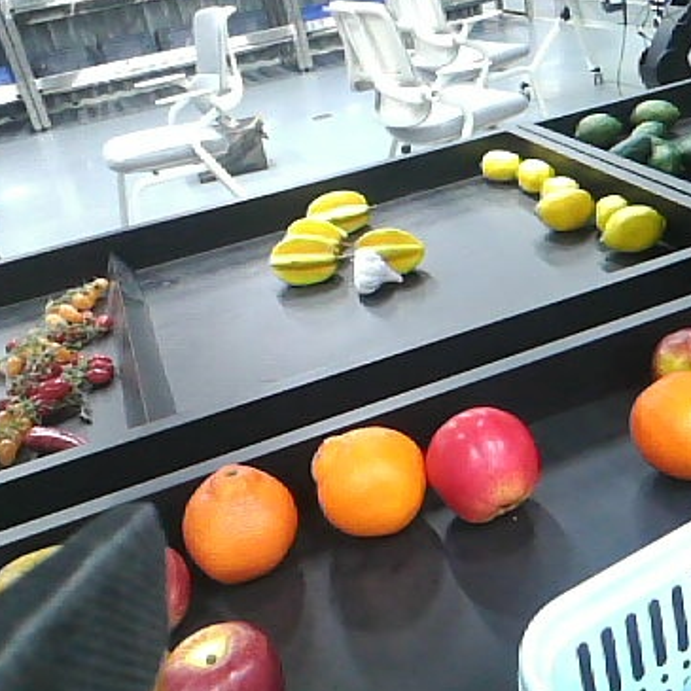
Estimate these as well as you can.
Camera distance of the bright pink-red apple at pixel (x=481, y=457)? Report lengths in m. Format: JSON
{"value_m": 0.752}
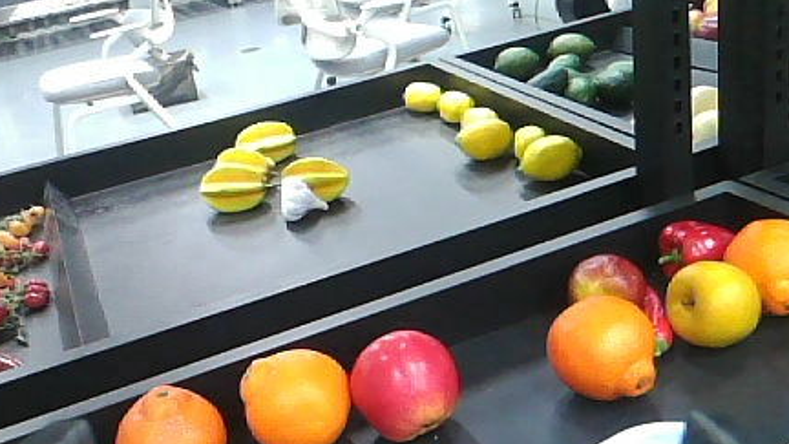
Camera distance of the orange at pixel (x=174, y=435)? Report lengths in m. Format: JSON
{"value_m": 0.742}
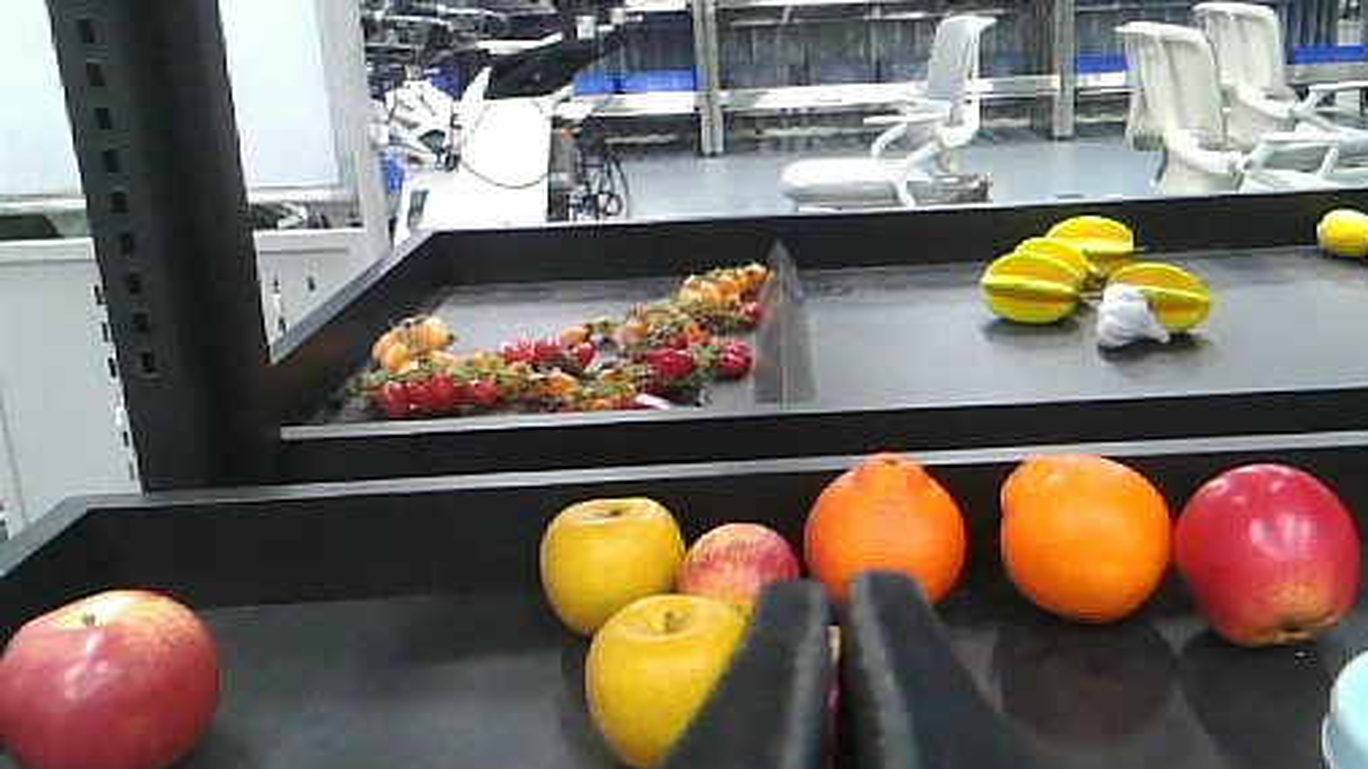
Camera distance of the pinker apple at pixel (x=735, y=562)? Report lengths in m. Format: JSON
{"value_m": 0.710}
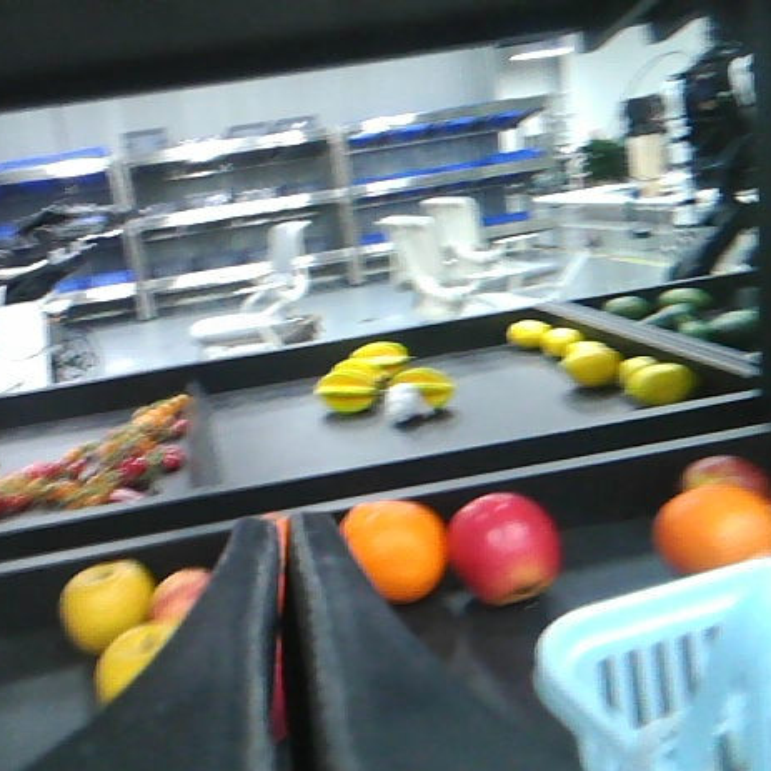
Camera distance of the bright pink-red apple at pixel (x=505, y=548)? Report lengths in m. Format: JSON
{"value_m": 0.702}
